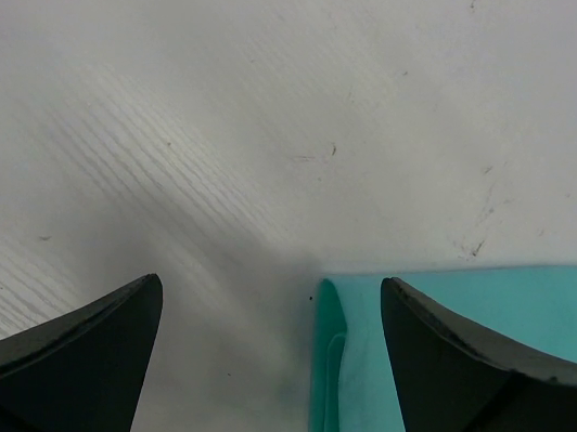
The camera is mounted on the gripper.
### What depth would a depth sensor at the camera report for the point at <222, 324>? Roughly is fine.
18 centimetres

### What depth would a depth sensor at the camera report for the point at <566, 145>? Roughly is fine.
24 centimetres

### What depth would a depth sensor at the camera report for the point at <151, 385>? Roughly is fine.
17 centimetres

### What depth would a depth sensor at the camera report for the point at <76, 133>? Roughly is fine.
16 centimetres

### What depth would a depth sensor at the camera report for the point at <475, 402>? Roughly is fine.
7 centimetres

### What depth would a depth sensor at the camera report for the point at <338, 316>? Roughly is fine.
20 centimetres

